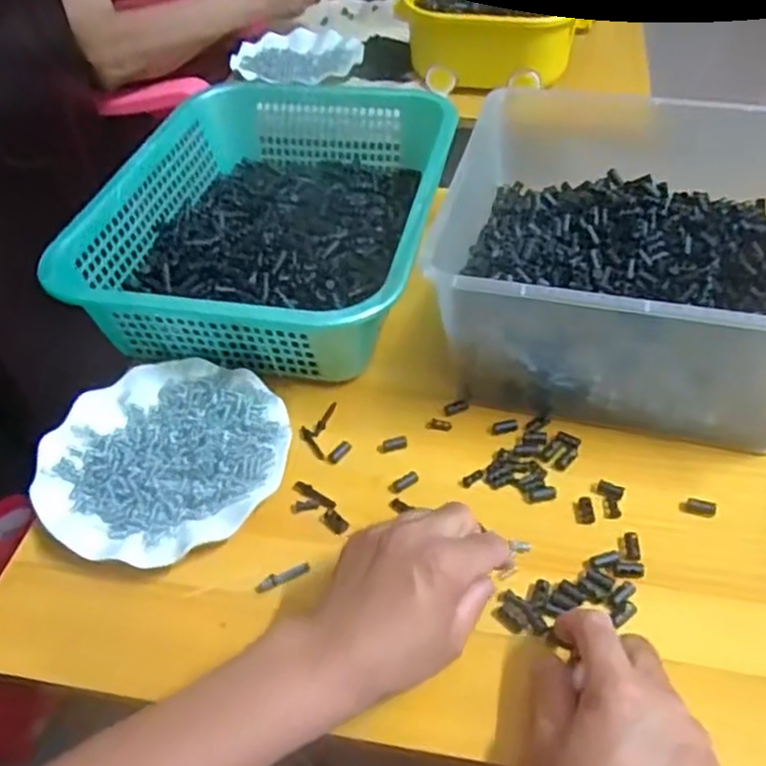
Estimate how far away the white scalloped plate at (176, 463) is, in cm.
54.2
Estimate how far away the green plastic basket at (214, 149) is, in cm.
69.4
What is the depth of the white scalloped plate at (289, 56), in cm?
105.7
